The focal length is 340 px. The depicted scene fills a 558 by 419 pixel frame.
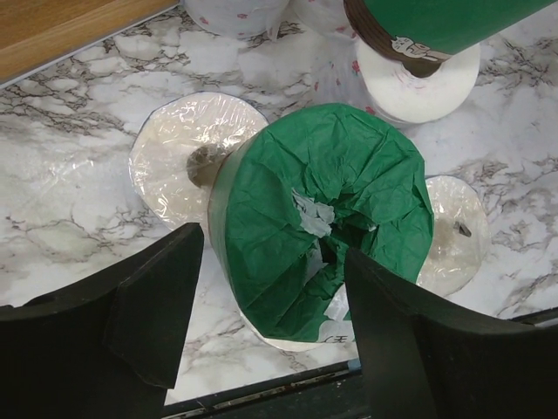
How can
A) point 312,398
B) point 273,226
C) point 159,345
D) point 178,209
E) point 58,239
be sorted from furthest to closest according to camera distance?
1. point 312,398
2. point 58,239
3. point 178,209
4. point 273,226
5. point 159,345

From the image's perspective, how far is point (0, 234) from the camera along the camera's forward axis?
1.023 feet

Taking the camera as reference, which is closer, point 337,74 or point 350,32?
point 350,32

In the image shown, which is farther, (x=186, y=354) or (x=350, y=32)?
(x=186, y=354)

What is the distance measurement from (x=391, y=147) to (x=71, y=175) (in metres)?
0.297

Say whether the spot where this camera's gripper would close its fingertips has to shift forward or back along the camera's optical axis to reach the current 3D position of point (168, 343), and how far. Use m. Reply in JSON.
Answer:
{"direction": "back", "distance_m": 0.045}

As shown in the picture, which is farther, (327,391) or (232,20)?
(327,391)

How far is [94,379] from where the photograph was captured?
2.64 inches

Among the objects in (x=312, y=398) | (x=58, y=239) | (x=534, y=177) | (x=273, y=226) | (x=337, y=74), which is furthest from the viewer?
(x=534, y=177)

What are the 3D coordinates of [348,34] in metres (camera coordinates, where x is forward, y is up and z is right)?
(0.266, 0.141, 0.053)

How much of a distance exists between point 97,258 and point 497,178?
1.569ft

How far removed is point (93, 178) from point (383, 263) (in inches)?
11.29

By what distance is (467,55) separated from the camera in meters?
0.276

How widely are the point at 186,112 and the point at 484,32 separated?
0.643ft

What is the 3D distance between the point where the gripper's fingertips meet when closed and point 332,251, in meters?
0.035

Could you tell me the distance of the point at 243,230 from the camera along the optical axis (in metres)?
0.145

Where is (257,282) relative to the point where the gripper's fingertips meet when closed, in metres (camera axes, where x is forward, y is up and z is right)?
(-0.003, -0.011, -0.004)

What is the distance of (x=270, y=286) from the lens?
0.483 ft

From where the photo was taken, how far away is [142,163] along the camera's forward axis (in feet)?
0.782

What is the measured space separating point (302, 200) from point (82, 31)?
0.289m

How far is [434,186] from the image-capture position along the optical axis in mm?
295

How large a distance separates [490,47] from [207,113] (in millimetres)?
375

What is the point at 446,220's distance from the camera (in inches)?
11.80

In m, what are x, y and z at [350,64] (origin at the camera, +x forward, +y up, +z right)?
(0.270, 0.119, 0.055)

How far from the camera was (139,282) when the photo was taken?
3.64 inches

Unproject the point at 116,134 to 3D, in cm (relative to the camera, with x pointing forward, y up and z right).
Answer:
(32.6, 7.6, -15.9)

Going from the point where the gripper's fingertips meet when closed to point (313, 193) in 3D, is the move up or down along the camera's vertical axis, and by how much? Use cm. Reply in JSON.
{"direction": "up", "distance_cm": 2.7}
